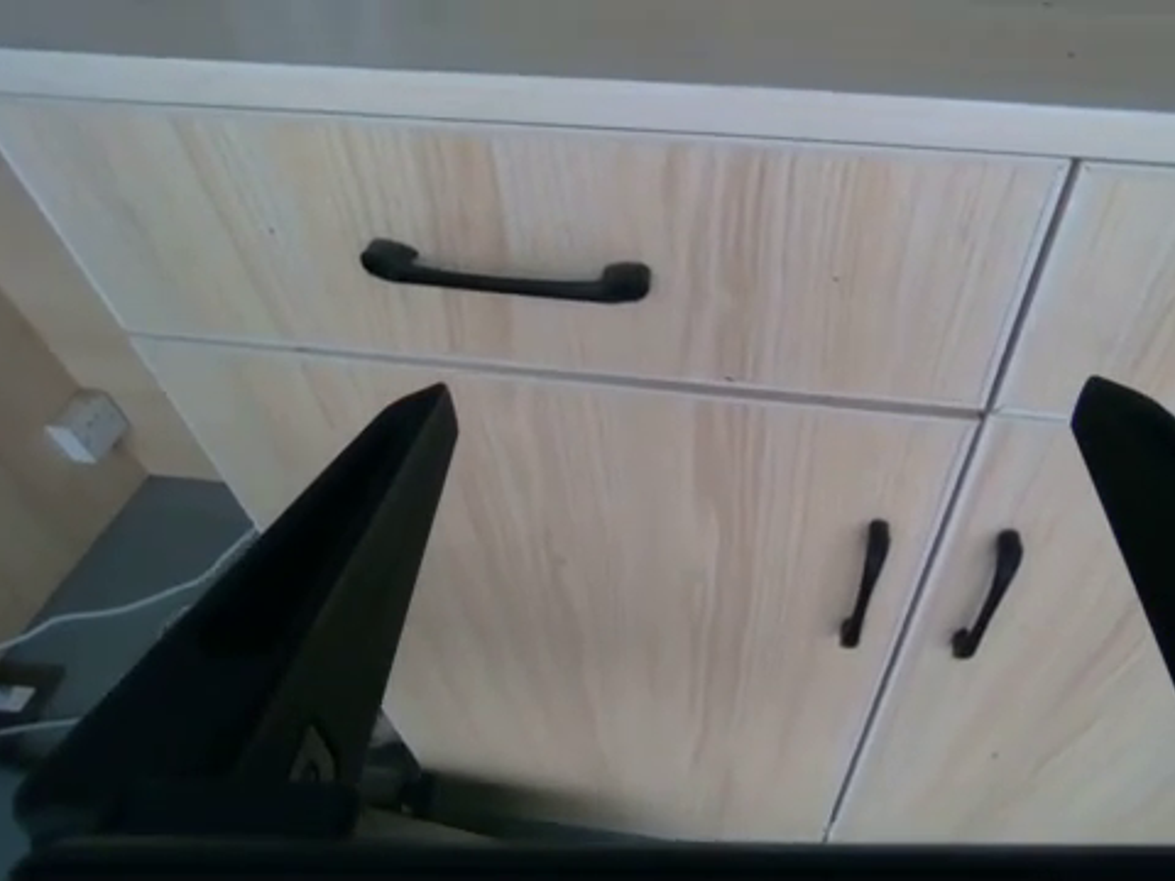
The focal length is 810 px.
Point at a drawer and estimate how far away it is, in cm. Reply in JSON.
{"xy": [838, 258], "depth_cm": 35.8}
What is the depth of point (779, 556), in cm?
57.4
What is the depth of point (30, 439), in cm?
116.5
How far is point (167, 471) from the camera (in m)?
1.367
